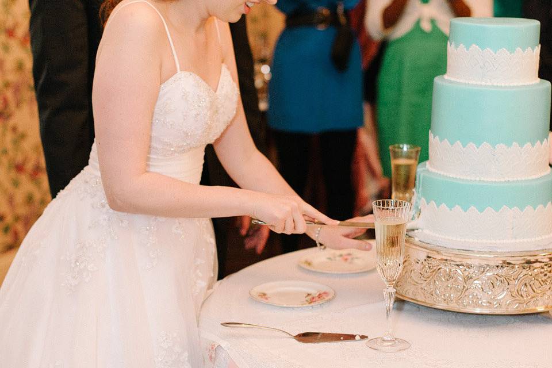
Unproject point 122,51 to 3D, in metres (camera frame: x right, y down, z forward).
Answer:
(-0.34, -0.29, 1.67)

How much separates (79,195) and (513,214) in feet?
3.51

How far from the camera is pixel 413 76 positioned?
3986 mm

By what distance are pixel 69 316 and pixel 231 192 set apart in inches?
18.7

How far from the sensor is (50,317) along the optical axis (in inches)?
69.5

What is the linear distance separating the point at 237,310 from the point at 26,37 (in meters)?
2.17

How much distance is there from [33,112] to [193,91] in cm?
198

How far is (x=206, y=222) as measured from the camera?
6.87 feet

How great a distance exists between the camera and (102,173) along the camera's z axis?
174 centimetres

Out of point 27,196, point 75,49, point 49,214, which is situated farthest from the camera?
point 27,196

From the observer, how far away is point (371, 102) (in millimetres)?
4770

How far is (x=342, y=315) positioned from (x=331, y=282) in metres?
0.24

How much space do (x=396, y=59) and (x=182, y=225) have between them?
2.41m

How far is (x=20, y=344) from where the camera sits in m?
1.78

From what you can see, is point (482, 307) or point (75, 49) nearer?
point (482, 307)

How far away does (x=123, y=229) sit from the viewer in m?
1.84

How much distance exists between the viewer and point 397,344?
160 cm

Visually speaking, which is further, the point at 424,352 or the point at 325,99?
the point at 325,99

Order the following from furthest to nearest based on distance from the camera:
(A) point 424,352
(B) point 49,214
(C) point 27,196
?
(C) point 27,196
(B) point 49,214
(A) point 424,352

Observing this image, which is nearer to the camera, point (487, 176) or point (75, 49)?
point (487, 176)

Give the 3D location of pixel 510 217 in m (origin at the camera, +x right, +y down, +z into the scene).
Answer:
(0.53, 0.08, 1.70)

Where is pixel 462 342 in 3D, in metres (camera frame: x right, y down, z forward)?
(0.40, 0.34, 1.63)

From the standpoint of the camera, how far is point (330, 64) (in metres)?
4.03
